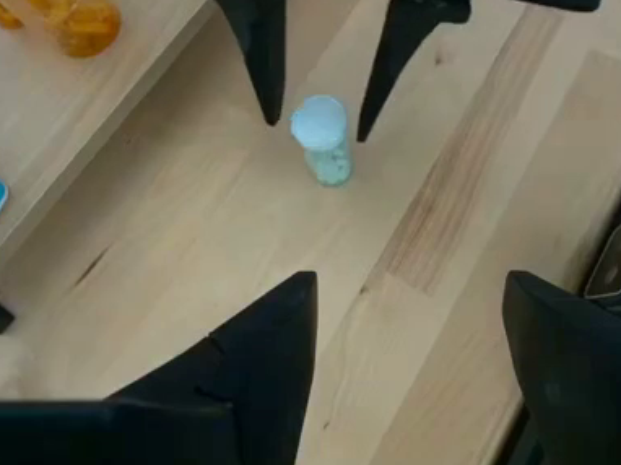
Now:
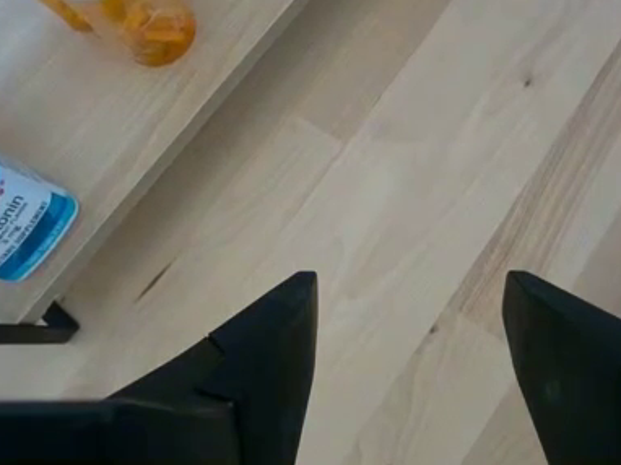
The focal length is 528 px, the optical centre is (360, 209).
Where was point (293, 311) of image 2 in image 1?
on the gripper
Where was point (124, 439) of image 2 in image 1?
on the gripper
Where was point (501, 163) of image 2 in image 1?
[417, 134]
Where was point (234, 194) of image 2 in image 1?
[167, 179]
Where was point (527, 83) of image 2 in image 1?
[438, 61]
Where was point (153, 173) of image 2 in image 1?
[82, 156]
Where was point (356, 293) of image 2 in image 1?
[288, 263]
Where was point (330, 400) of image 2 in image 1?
hidden
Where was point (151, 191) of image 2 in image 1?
[85, 182]
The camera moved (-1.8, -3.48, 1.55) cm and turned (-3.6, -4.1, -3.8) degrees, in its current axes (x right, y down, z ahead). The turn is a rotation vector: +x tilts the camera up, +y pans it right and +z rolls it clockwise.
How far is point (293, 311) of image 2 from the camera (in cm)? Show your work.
Same point in image 1: it moves with the camera, so can't triangulate
Estimated depth ≈ 8.6 cm
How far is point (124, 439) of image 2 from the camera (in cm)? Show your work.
Same point in image 1: it moves with the camera, so can't triangulate
Estimated depth ≈ 3.9 cm
